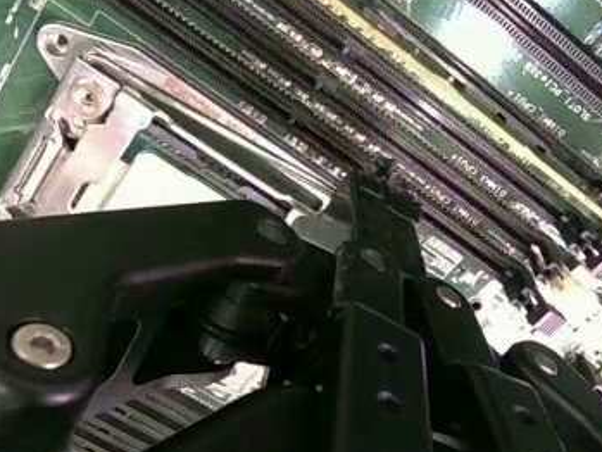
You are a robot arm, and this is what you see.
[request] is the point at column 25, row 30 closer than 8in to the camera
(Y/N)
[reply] Y
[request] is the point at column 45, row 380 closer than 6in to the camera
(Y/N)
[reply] Y
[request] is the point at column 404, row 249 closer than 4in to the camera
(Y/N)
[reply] N
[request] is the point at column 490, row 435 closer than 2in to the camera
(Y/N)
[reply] N
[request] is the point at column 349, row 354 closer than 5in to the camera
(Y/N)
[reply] Y
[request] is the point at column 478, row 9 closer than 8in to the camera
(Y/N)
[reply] Y
